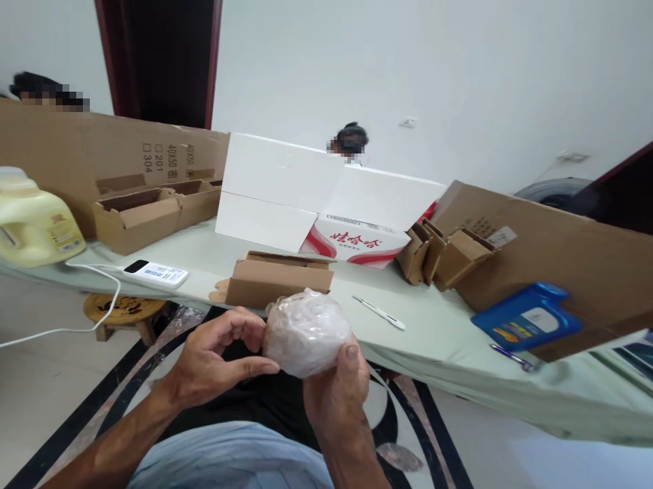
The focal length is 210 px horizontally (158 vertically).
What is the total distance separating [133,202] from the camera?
1.711 feet

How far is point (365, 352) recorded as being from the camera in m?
0.688

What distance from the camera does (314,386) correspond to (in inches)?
10.32

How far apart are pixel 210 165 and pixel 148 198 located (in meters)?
0.392

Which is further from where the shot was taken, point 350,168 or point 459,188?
point 459,188

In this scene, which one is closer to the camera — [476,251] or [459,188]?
[476,251]

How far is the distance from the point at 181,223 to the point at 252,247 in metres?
0.287

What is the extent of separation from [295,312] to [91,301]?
815 mm

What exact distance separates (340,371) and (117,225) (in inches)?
23.67

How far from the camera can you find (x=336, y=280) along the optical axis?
75.7 cm

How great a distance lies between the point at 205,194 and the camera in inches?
27.61

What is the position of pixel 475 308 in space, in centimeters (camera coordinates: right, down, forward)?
(45.8, 27.2, 84.4)

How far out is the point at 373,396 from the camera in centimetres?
91.4

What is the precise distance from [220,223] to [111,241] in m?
0.349

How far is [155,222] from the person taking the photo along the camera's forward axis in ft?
1.714

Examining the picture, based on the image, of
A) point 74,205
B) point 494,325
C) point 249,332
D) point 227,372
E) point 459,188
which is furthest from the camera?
point 459,188

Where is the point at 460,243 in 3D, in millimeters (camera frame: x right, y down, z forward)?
(435, -4, 884)

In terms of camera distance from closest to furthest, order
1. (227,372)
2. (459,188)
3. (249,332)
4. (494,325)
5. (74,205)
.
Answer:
(227,372) → (249,332) → (74,205) → (494,325) → (459,188)

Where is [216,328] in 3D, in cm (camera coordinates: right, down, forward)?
(-10.9, 11.4, 19.6)

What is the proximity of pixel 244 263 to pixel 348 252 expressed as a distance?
52.8cm

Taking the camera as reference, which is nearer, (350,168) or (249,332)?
(249,332)

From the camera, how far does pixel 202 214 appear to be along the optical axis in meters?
0.780

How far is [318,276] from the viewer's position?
0.453 m
